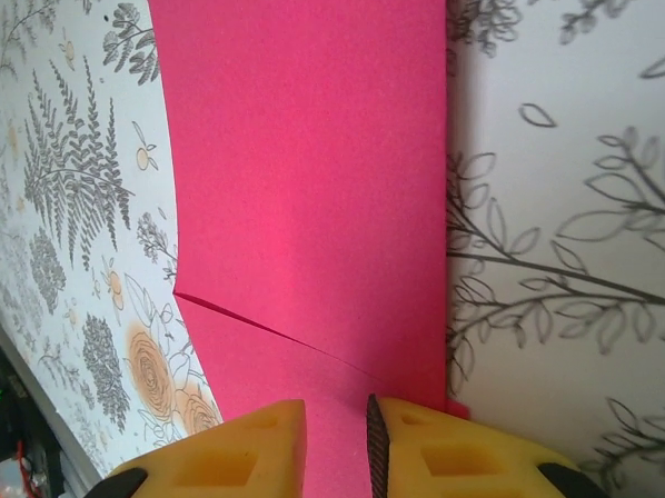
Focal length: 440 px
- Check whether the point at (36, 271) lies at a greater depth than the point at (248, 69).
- yes
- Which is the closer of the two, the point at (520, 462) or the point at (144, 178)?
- the point at (520, 462)
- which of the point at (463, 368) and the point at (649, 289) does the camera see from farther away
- the point at (463, 368)
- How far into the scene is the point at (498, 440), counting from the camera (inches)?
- 2.7 inches
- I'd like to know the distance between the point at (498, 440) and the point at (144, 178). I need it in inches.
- 5.5 inches
